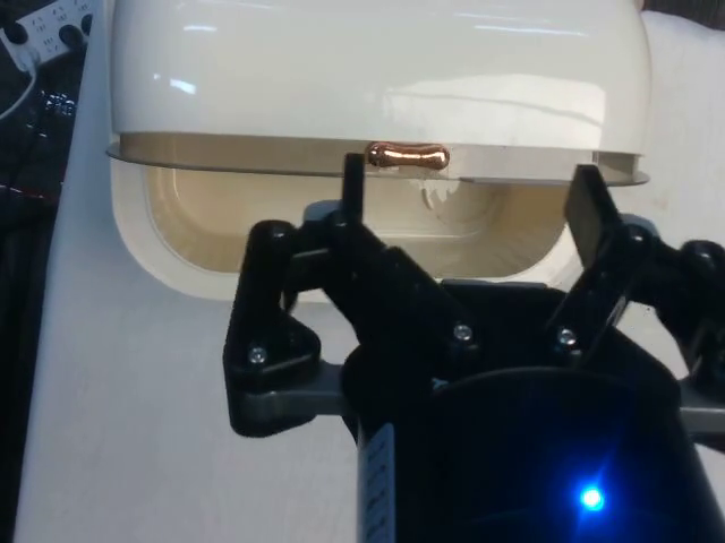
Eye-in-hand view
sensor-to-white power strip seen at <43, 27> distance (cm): 124.5
